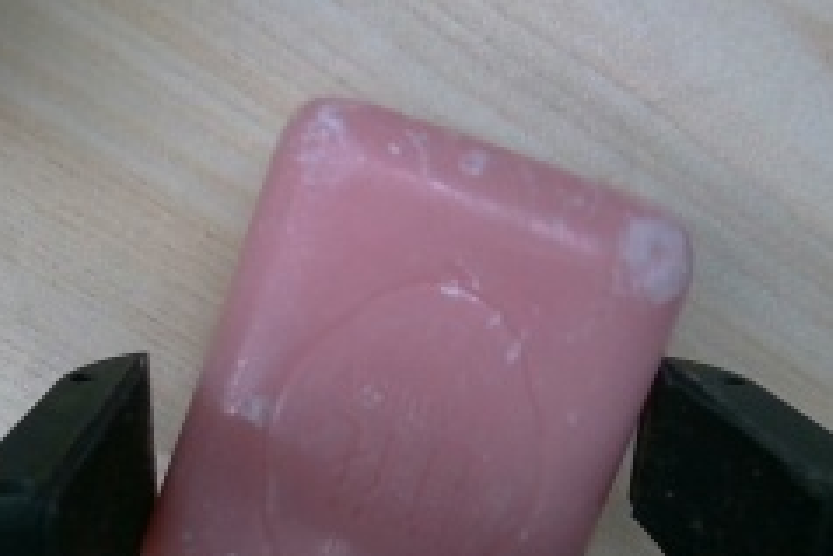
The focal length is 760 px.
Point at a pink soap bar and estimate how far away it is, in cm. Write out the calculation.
Location: (460, 288)
Edges: (203, 368), (596, 508)
Apparent span = √((596 - 203)² + (508 - 368)²) = 417 px
Real span ≈ 4.4 cm
Distance from the camera = focal length × real span / apparent span = 760 × 4.4 / 417 = 8.0 cm
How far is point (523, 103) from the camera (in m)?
0.11
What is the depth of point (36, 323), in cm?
11.8
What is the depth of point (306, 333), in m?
0.08
